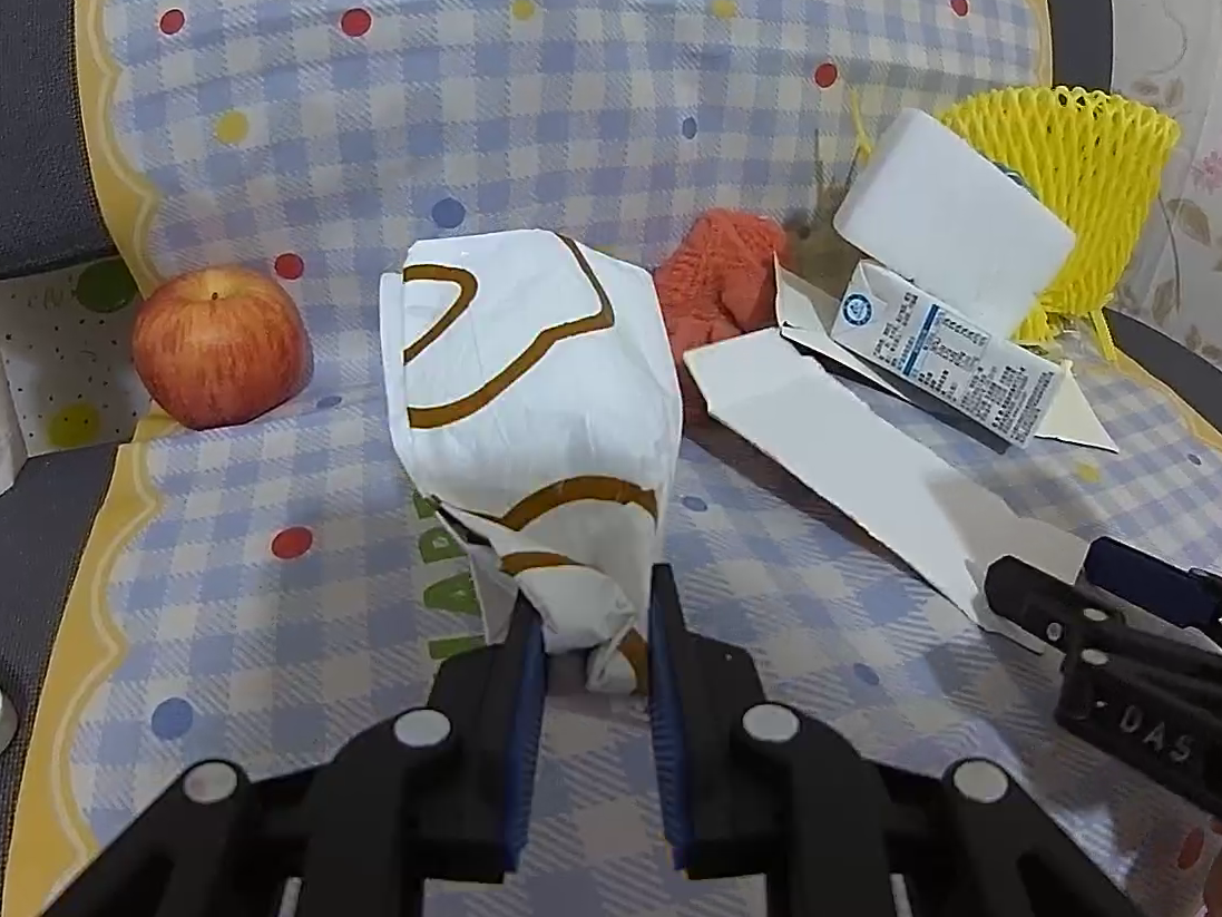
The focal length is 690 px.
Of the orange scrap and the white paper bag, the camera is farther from the orange scrap.
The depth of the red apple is 25.6 centimetres.
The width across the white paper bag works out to 5.4 centimetres.
